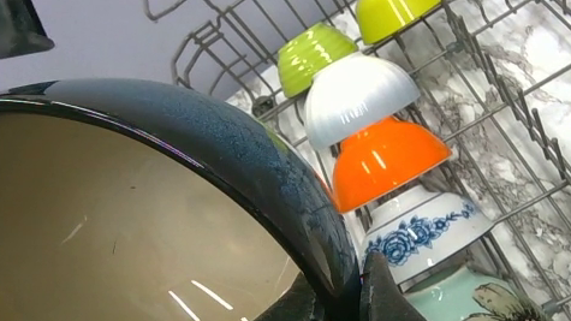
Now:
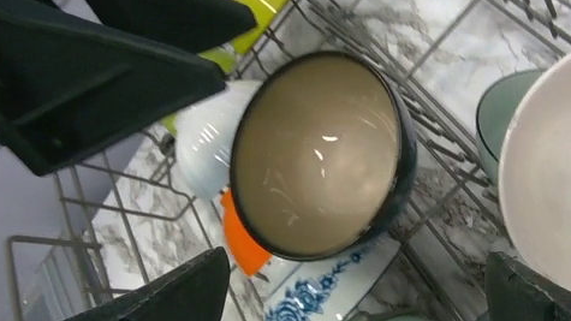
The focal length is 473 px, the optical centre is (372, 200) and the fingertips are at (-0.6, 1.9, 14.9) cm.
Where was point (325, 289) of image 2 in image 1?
[437, 229]
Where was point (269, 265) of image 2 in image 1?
[380, 204]
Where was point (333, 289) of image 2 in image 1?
[444, 231]
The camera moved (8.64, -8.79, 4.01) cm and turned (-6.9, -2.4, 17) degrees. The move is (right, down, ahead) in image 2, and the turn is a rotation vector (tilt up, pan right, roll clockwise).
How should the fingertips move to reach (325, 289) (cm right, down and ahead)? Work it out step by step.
Match in image 1: (437, 229)
Lens distortion: small
Corrected for the turn = (437, 229) rotated by (6.9, 2.4, -17) degrees = (454, 149)
Shift in y = 149 - 289 = -140 px
Pixels from centre = 149 - 200 = -51 px
Depth = (focal length · move down - pixels from centre · move ahead) / shift = (473 · (-8.79) - (-51) · 4.01) / (-140) = (-4157.67 - (-204.51)) / (-140) = -3953.16 / (-140) = 28.2 cm
Right of the camera = (x - centre x) · depth / focal length = (325 - 372) · 28.2 / 473 = -2.8 cm
Down from the camera = (y - centre y) · depth / focal length = (289 - 200) · 28.2 / 473 = 5.3 cm
Offset = (right, down, depth) - fingertips = (-2.8, 5.3, 28.2) - (-0.6, 1.9, 14.9) = (-2.2, 3.4, 13.3) cm
Would closing now pinch that exact spot? no
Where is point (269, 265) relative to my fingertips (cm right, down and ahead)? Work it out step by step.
Match in image 1: (380, 204)
Lens distortion: small
Corrected for the turn = (380, 204) rotated by (6.9, 2.4, -17) degrees = (392, 142)
Shift in x = 392 - 269 = 123 px
Pixels from centre = 392 - 372 = 20 px
Depth = (focal length · move right - pixels from centre · move ahead) / shift = (473 · 8.64 - 20 · 4.01) / 123 = (4086.72 - 80.2) / 123 = 4006.52 / 123 = 32.6 cm
Right of the camera = (x - centre x) · depth / focal length = (269 - 372) · 32.6 / 473 = -7.1 cm
Down from the camera = (y - centre y) · depth / focal length = (265 - 200) · 32.6 / 473 = 4.5 cm
Offset = (right, down, depth) - fingertips = (-7.1, 4.5, 32.6) - (-0.6, 1.9, 14.9) = (-6.5, 2.6, 17.7) cm
Would closing now pinch that exact spot? no
